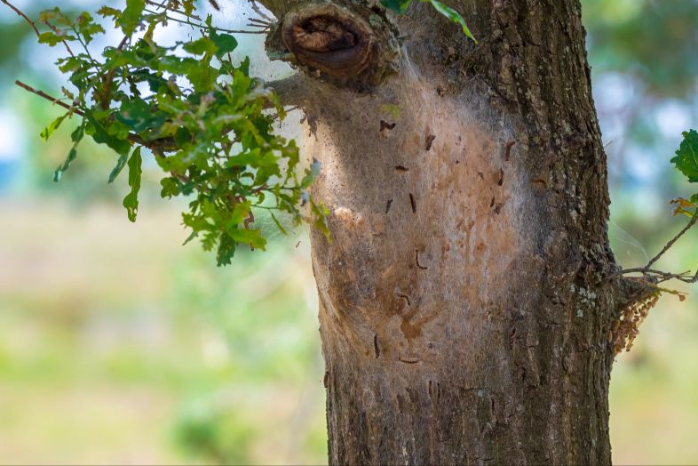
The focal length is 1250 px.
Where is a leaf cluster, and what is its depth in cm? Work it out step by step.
Pixel: (183, 121)
Edges: (55, 9), (324, 228)
Size in pixels = √((324 − 55)² + (228 − 9)²) = 347 px
True size ≈ 35.0 cm
Depth = focal length × true size ÷ size in pixels = 1250 × 35.0 ÷ 347 = 126.1 cm
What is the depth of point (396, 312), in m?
1.406
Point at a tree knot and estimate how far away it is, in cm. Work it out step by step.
Pixel: (341, 43)
Edges: (281, 21), (397, 63)
Size in pixels = √((397 − 281)² + (63 − 21)²) = 123 px
True size ≈ 12.5 cm
Depth = focal length × true size ÷ size in pixels = 1250 × 12.5 ÷ 123 = 127.0 cm
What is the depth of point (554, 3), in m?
1.464
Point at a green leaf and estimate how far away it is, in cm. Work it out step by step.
Pixel: (133, 184)
Edges: (130, 220), (138, 146)
Size in pixels = √((138 − 130)² + (220 − 146)²) = 74 px
True size ≈ 7.9 cm
Depth = focal length × true size ÷ size in pixels = 1250 × 7.9 ÷ 74 = 133.4 cm
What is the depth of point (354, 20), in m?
1.263
